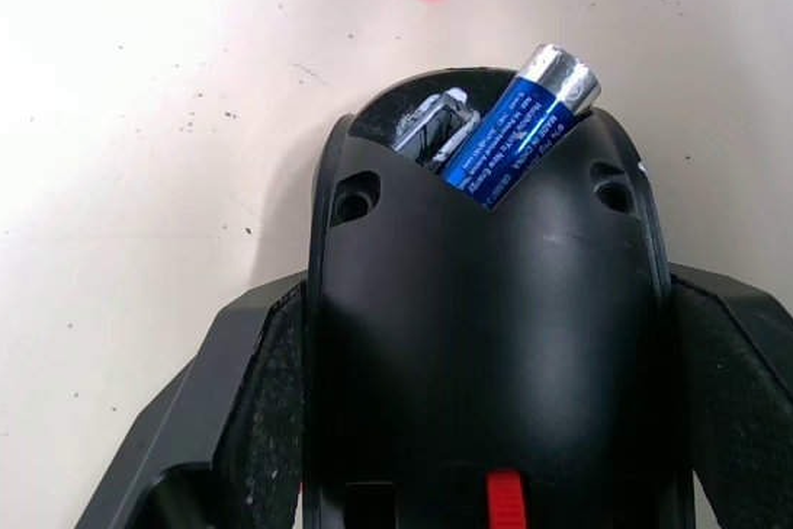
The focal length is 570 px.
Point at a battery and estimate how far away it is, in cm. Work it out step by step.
Location: (554, 89)
Edges: (495, 106), (548, 149)
Size in pixels = sqrt((548 - 495)**2 + (149 - 106)**2) = 68 px
Real size ~ 1.1 cm
Distance from the camera = focal length * real size / size in pixels = 570 * 1.1 / 68 = 9.2 cm
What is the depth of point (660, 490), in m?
0.08
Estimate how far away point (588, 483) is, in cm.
7.5
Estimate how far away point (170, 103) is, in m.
0.13
